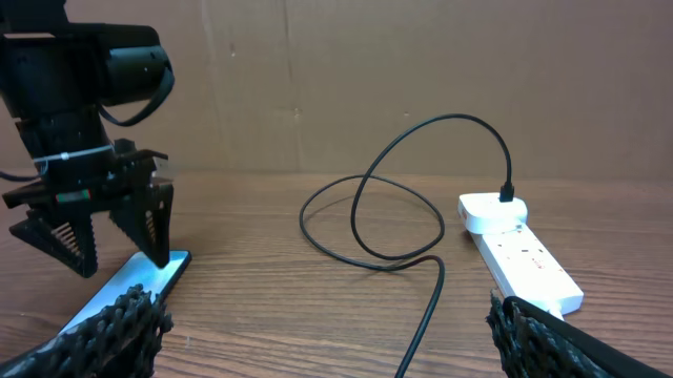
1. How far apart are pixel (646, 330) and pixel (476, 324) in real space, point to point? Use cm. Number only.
14.2
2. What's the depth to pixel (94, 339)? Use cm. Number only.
6.8
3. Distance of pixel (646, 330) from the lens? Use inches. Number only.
11.6
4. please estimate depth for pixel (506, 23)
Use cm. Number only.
49.2
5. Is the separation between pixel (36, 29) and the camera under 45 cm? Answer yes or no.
yes
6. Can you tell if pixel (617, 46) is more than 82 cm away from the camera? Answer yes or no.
no
